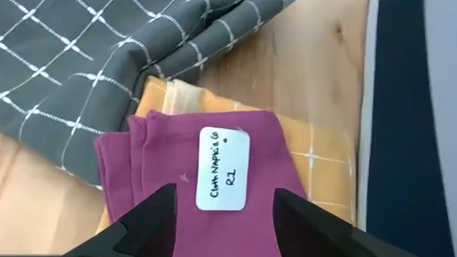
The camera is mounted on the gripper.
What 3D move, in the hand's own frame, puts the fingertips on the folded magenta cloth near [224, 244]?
right 0.005 metres, then down 0.062 metres, then forward 0.050 metres
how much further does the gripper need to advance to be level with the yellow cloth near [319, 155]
0.115 metres
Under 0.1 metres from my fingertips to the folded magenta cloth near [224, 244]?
yes
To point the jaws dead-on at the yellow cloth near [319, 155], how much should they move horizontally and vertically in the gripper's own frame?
right 0.084 metres, then down 0.030 metres
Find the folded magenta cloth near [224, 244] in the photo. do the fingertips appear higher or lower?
higher
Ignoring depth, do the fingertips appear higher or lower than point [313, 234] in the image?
higher
